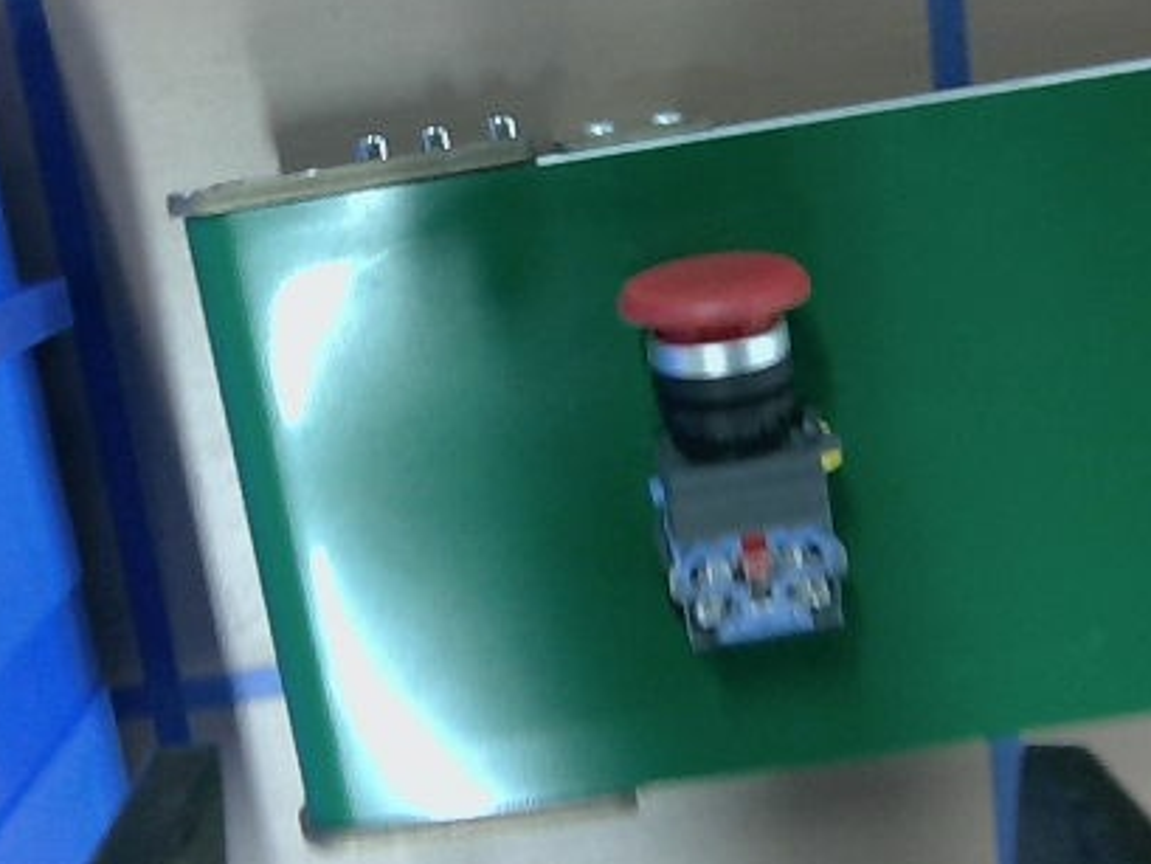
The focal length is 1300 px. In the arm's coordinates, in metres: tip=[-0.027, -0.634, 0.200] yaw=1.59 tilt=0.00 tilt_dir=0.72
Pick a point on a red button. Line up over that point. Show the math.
Red button: at (727, 296)
Where the gripper would land: (589, 488)
Gap right in the picture ≈ 0.029 m
Gap up in the picture ≈ 0.044 m
Picture right, in the arm's axes = (cos(yaw), sin(yaw)) = (cos(1.59), sin(1.59)) = (-0.019, 1.000)
Picture up, in the arm's axes = (-sin(yaw), cos(yaw)) = (-1.000, -0.019)
Move = gap right · picture right + gap up · picture up = 0.029 · (-0.019, 1.000) + 0.044 · (-1.000, -0.019) = (-0.045, 0.028) m
Target = tip + move = (-0.027, -0.634) + (-0.045, 0.028) = (-0.072, -0.606) m
Length of the move = √((-0.045)² + 0.028²) = 0.053 m
Lined up before moving (within 0.02 m)? 0.053 ≥ 0.02, so no
